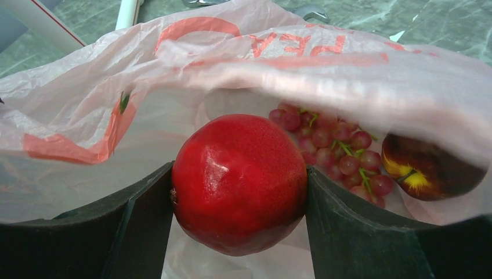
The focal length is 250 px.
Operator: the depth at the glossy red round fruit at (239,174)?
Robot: approximately 4.3 inches
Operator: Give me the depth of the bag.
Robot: approximately 5.6 inches
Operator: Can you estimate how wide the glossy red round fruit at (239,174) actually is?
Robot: approximately 2.5 inches
